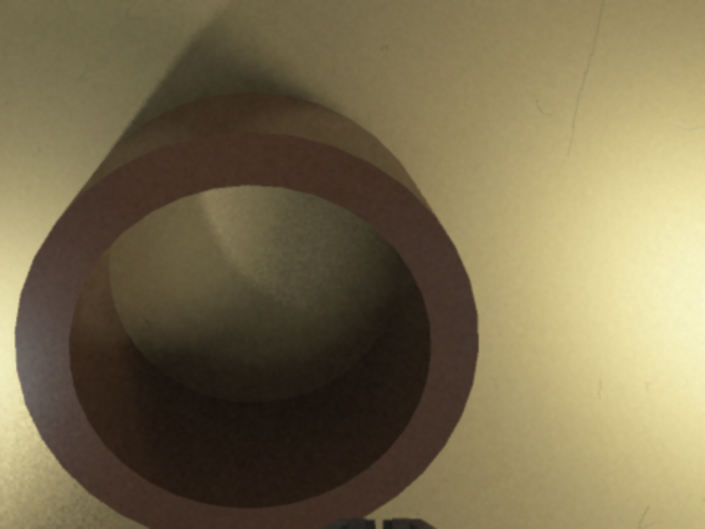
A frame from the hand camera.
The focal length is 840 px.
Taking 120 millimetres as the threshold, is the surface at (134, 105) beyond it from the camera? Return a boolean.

true

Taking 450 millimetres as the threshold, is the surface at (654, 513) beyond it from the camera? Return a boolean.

false

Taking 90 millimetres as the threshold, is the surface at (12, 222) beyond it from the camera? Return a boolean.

true

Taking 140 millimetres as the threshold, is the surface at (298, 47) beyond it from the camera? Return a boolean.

true

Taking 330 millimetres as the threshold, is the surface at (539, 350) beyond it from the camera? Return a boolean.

false

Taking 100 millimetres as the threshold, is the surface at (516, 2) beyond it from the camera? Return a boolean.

true

